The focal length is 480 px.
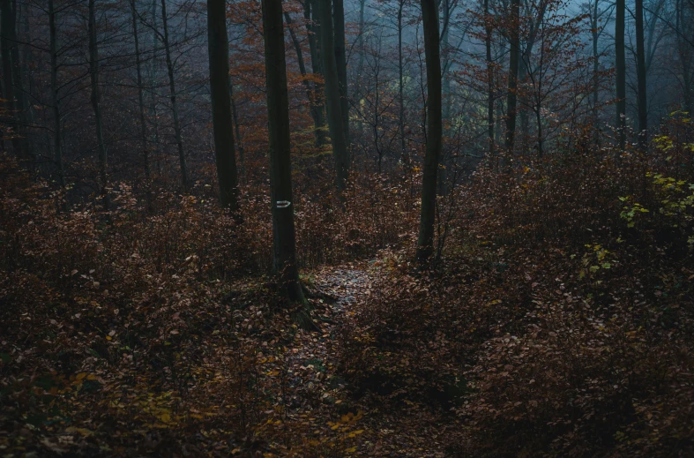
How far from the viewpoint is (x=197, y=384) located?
4340mm

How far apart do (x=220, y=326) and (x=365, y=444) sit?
6.94 feet

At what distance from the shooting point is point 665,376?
3441 millimetres

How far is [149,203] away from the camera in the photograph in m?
14.4

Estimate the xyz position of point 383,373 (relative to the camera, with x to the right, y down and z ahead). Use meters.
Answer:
(0.40, 1.59, 5.21)

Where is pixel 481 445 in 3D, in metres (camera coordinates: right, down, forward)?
(1.09, 1.76, 3.88)

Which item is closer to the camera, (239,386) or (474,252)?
(239,386)

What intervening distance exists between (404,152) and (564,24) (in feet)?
18.8

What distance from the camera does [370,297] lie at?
252 inches

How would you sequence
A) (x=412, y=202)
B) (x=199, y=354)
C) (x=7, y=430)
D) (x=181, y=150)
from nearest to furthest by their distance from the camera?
(x=7, y=430) → (x=199, y=354) → (x=412, y=202) → (x=181, y=150)

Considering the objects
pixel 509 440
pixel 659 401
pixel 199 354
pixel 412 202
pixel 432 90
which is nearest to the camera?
pixel 659 401

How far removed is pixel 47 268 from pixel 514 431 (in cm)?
544

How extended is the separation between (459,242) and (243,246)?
4.08 metres

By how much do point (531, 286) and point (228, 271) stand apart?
4452 mm

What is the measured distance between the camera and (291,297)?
653cm

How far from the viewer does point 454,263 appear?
7.99 m

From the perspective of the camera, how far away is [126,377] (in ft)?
13.6

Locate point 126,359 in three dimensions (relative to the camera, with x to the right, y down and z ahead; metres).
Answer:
(-1.91, 1.13, 4.11)

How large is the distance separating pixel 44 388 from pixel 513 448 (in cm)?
336

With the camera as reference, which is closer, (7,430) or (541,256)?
(7,430)

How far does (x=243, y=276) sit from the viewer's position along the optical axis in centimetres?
757

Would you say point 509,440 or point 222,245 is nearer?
point 509,440

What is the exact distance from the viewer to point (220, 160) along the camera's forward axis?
858 centimetres
